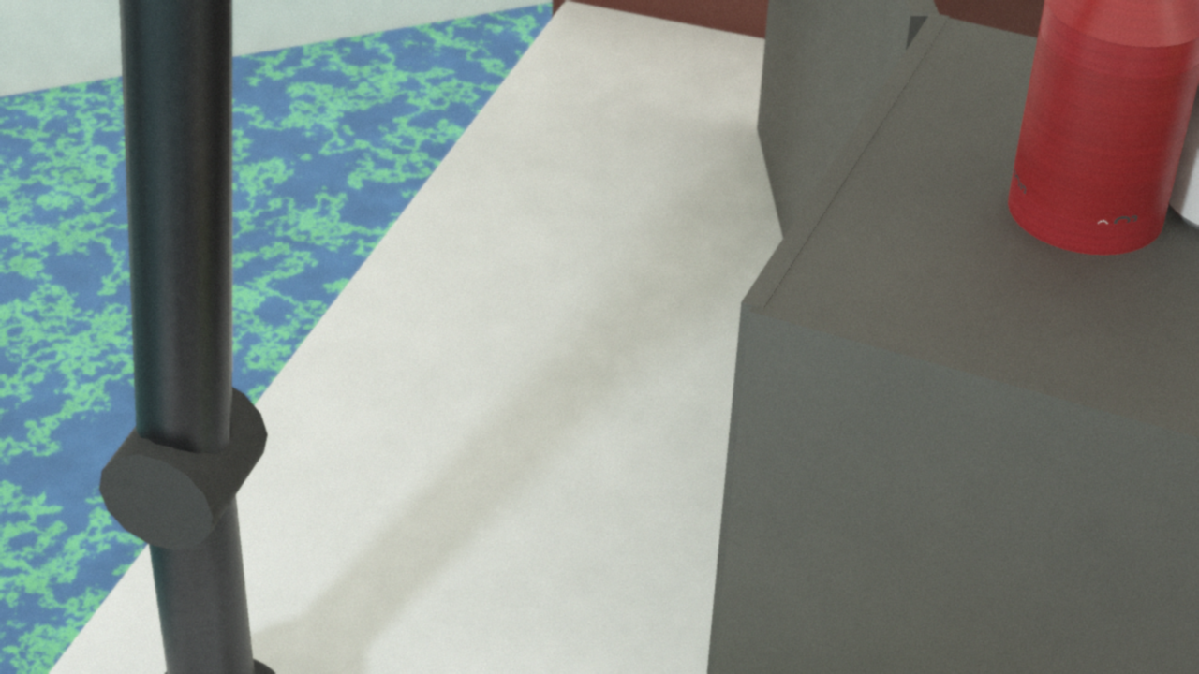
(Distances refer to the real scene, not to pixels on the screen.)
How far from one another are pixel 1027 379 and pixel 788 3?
61.6 cm

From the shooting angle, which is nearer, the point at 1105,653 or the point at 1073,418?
the point at 1073,418

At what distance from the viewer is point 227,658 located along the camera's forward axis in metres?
0.93

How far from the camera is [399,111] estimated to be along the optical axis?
9.759ft

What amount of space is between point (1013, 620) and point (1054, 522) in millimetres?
55

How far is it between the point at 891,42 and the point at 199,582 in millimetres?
423

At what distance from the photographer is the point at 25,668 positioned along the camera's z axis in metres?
2.08

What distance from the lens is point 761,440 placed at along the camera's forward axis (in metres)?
0.80

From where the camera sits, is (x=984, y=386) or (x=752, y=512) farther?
(x=752, y=512)

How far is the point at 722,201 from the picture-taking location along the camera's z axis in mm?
1381

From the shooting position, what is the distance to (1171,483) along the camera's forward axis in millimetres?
732

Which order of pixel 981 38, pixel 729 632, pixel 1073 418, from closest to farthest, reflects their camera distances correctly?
pixel 1073 418, pixel 729 632, pixel 981 38

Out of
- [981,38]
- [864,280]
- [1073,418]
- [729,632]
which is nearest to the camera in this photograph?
[1073,418]

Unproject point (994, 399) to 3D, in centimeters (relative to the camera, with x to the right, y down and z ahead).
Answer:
(14.5, 2.3, 74.3)

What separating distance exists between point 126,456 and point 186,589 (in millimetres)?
82

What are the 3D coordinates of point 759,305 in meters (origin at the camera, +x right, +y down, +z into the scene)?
(0.061, -0.012, 0.769)

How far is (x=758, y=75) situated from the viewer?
1.52 metres

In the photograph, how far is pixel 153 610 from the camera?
1058 millimetres

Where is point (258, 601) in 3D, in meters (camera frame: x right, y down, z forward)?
(-0.180, 0.139, 1.066)

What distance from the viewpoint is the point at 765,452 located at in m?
0.80

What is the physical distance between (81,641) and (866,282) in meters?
0.48

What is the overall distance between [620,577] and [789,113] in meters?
0.37

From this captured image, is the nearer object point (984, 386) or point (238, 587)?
point (984, 386)
